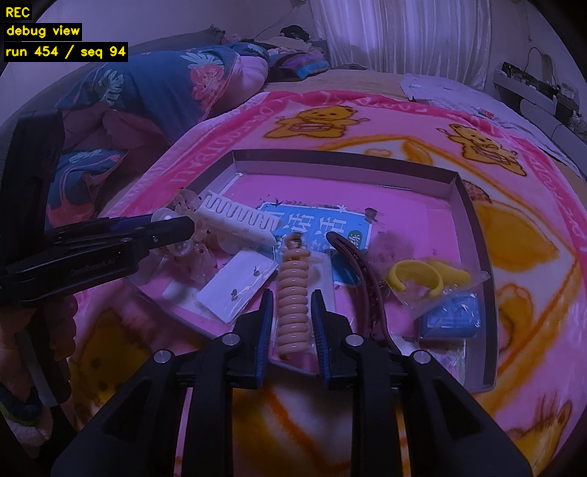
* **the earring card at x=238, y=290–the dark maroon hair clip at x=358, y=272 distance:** 90 mm
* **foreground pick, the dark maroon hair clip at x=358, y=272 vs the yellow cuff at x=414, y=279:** the yellow cuff
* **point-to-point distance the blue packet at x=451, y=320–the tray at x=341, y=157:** 212 mm
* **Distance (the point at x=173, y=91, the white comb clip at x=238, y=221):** 440 mm
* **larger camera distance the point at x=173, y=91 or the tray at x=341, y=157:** the point at x=173, y=91
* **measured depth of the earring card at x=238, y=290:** 167 mm
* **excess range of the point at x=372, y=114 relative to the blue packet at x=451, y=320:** 330 mm
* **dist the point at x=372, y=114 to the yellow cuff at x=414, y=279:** 462 mm
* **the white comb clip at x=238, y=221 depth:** 184 mm
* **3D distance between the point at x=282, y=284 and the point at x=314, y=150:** 200 mm
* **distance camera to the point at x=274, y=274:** 184 mm
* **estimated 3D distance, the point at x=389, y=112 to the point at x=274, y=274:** 490 mm
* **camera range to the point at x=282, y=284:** 117 mm
